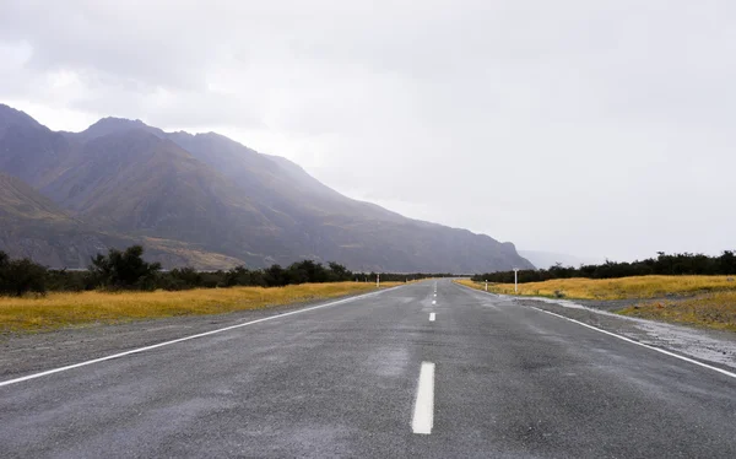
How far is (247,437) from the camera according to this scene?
3359 millimetres

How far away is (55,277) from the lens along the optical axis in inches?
1254

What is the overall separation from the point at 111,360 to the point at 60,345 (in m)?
2.78

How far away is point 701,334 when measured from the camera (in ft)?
37.8

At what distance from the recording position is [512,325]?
11797 millimetres

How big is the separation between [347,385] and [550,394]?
83.0 inches

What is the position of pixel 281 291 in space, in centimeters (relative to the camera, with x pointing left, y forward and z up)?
(615, 3275, -441)

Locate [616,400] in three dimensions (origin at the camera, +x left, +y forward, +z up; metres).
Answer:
(-2.49, 4.61, -1.72)

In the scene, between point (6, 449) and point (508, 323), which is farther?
point (508, 323)

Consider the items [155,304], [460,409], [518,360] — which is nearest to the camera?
[460,409]

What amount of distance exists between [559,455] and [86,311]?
15980 millimetres

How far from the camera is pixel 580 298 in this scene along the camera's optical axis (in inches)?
1151

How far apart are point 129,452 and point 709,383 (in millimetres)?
6244

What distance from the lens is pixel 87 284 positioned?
29.2 m

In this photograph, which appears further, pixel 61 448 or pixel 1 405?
pixel 1 405

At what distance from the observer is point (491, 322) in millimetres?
12648

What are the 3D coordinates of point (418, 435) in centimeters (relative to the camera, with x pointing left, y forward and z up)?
(-38, 343, -153)

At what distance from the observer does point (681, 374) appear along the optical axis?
6047mm

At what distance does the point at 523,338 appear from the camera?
932cm

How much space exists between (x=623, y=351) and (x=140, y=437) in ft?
25.1

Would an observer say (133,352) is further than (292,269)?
No

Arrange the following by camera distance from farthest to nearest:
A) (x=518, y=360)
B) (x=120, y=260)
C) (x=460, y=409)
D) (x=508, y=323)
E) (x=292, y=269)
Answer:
(x=292, y=269) > (x=120, y=260) > (x=508, y=323) > (x=518, y=360) > (x=460, y=409)

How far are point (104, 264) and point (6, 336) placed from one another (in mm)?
21885
